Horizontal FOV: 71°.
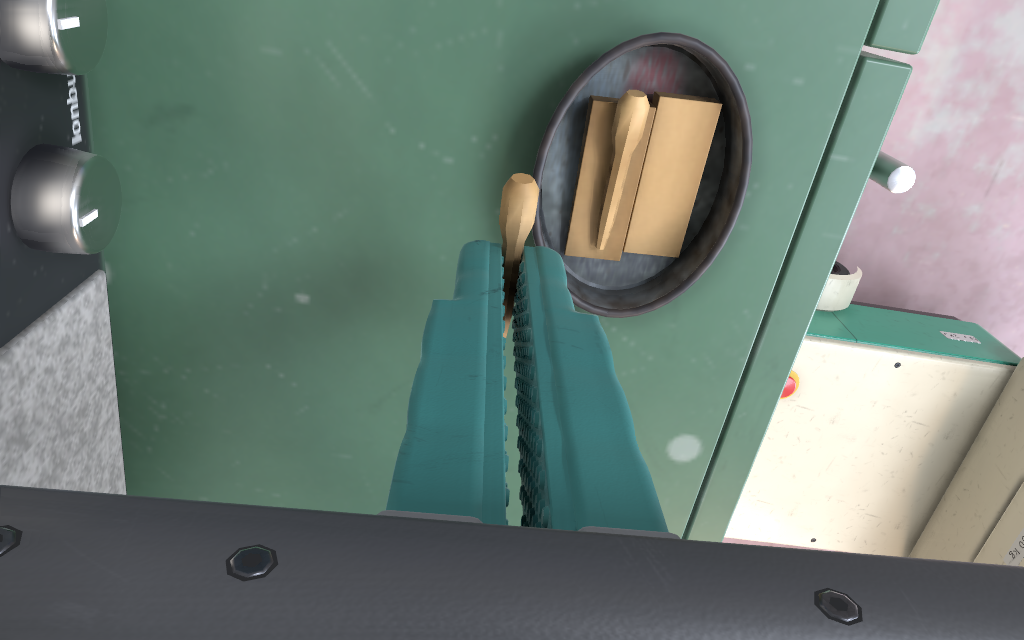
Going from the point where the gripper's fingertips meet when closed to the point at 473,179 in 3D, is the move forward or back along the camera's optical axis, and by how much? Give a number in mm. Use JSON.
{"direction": "forward", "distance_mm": 40}

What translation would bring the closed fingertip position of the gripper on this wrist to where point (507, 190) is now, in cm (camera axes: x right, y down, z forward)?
(0.0, -2.3, -2.3)

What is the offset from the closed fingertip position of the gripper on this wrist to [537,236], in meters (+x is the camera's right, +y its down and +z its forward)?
(0.010, -0.017, 0.030)

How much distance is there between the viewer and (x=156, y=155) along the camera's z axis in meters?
0.24

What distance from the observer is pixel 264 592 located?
0.07m

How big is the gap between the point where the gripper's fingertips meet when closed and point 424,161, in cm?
6.3

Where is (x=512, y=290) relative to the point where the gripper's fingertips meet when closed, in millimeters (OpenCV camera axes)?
(1, 2, -3)

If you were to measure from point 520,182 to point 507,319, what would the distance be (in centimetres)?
4.4

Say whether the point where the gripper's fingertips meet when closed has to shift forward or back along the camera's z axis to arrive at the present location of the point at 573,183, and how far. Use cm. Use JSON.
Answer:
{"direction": "forward", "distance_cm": 3.8}

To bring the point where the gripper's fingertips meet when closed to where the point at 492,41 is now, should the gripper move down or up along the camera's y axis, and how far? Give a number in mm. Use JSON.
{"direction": "up", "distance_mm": 77}

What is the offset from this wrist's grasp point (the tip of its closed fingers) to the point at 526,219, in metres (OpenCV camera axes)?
(0.005, -0.016, -0.019)

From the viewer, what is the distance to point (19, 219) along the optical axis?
179 millimetres

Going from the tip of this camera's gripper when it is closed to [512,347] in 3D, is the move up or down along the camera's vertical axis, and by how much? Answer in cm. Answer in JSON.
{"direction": "down", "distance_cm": 2.1}

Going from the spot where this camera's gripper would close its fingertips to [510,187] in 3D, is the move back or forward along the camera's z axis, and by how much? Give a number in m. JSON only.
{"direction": "back", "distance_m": 0.023}

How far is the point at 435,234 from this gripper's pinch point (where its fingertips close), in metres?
0.06

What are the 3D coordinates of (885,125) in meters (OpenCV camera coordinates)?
(0.125, -0.065, 0.243)

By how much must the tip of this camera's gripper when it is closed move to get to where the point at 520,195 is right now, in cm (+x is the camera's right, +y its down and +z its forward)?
(0.3, -2.1, -2.4)

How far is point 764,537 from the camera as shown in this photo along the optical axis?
1.10m
